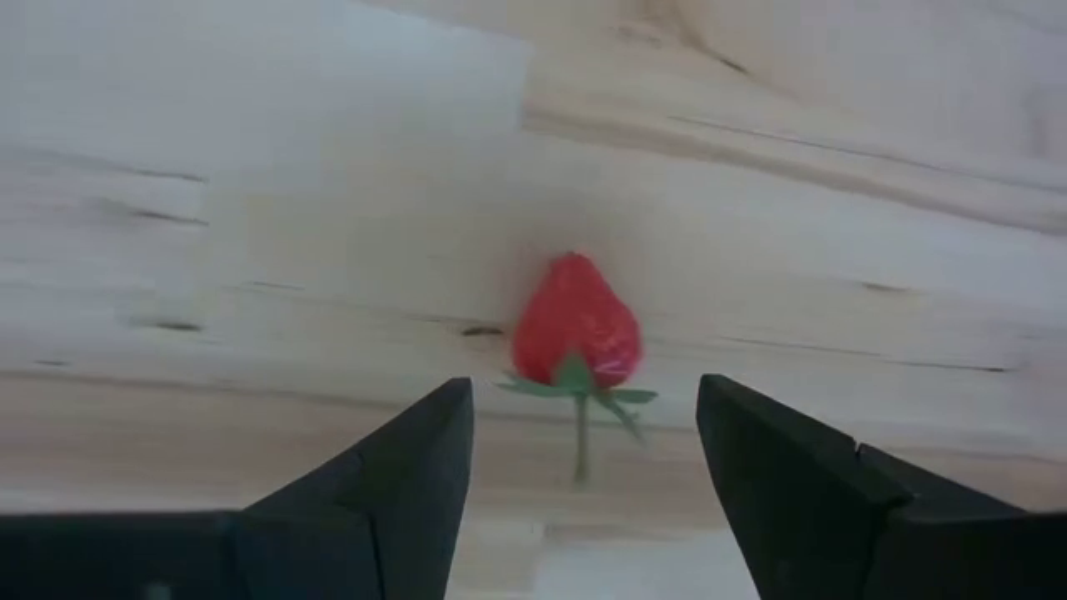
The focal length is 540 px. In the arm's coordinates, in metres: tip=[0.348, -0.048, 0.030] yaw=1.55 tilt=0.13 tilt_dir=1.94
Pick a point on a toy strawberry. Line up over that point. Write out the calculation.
Toy strawberry: at (574, 325)
Where the gripper would land: (577, 372)
Offset right in the image ≈ -0.001 m
Offset up in the image ≈ 0.010 m
Image right, in the arm's axes = (cos(yaw), sin(yaw)) = (cos(1.55), sin(1.55)) = (0.021, 1.000)
Image up, in the arm's axes = (-sin(yaw), cos(yaw)) = (-1.000, 0.021)
Move = offset right × image right + offset up × image up = -0.001 × (0.021, 1.000) + 0.010 × (-1.000, 0.021) = (-0.010, -0.001) m
New position = tip + move = (0.348, -0.048) + (-0.010, -0.001) = (0.338, -0.049) m
Distance to move = √((-0.010)² + (-0.001)²) = 0.010 m
Lined up before moving (within 0.02 m)? 0.010 < 0.02, so yes
